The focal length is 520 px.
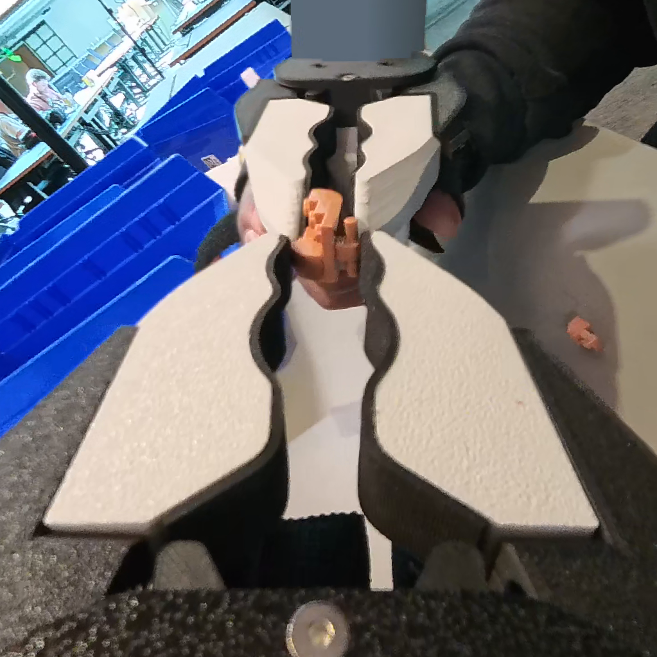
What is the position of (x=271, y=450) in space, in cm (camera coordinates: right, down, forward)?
(-0.8, 1.6, 7.3)

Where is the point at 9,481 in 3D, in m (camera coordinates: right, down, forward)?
(-0.041, 0.019, 0.069)

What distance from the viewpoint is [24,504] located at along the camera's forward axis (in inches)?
2.61

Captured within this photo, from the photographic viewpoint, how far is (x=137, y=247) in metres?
0.502

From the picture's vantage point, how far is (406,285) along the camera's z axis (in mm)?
105

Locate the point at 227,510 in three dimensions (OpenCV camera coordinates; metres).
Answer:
(-0.013, 0.023, 0.070)

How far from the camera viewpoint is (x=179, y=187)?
18.82 inches

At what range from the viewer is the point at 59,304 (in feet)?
1.693

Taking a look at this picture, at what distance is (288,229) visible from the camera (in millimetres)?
144

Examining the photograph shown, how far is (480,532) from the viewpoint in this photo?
65 millimetres

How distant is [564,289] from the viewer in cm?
26.2

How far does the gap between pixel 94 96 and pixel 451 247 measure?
17.824 feet

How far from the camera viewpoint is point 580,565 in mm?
62

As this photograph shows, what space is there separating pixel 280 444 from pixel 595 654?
0.042m
